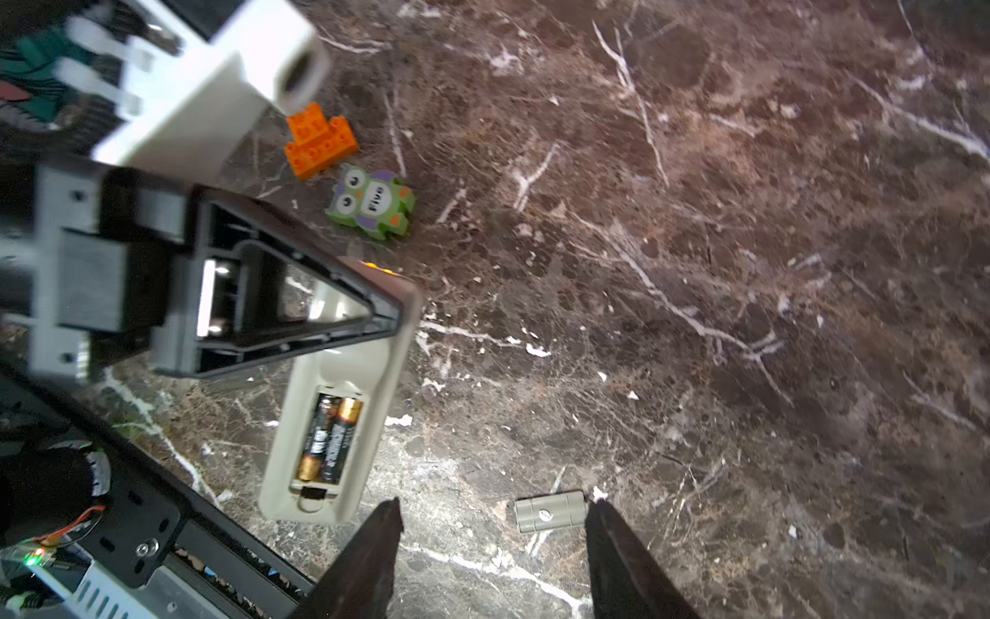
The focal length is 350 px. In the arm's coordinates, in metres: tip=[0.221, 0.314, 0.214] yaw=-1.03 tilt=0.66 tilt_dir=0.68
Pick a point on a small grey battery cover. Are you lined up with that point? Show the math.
Small grey battery cover: at (555, 510)
Where the gripper would land if lowered straight down: (512, 431)
Offset right in the picture ~ 0.033 m
Offset up in the picture ~ -0.057 m
Picture right, in the arm's axes = (cos(yaw), sin(yaw)) = (cos(-1.03), sin(-1.03)) = (0.515, -0.857)
Picture up, in the arm's axes = (-sin(yaw), cos(yaw)) = (0.857, 0.515)
Move = offset right * picture right + offset up * picture up = 0.033 * (0.515, -0.857) + (-0.057) * (0.857, 0.515) = (-0.032, -0.058) m
Target = tip + move = (0.221, 0.314) + (-0.032, -0.058) = (0.189, 0.256) m
Length of the move = sqrt((-0.032)**2 + (-0.058)**2) = 0.066 m
Lined up (within 0.02 m)? 0.066 >= 0.02, so no
